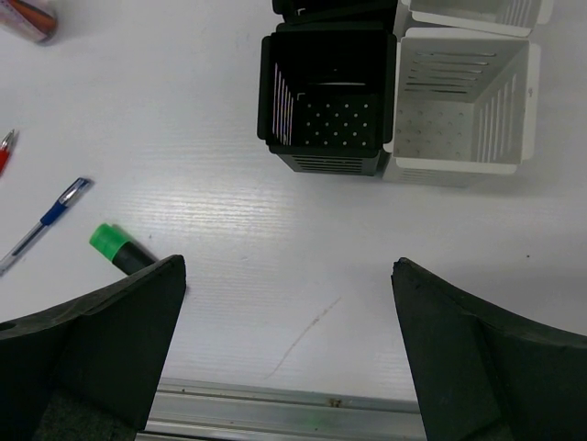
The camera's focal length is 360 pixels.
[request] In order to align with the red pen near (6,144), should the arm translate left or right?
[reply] It's left for the red pen near (6,144).
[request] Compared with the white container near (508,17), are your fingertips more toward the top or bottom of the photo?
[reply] The fingertips are nearer the bottom of the photo than the white container near (508,17).
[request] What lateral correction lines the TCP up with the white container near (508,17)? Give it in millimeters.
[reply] Just about 158 mm to the right.
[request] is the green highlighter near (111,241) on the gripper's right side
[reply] nope
